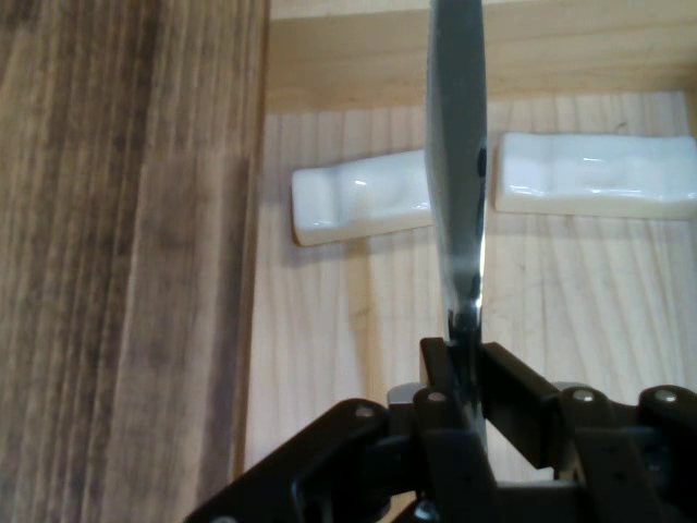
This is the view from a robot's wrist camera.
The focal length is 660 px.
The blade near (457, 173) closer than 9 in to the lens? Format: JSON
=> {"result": true}
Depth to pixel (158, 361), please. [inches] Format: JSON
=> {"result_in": 10.4}
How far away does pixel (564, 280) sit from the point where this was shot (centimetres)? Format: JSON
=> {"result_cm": 36.6}
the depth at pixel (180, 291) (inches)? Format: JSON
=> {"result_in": 10.8}
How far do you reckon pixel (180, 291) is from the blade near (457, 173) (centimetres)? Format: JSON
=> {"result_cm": 14.9}
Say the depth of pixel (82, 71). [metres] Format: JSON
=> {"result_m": 0.314}
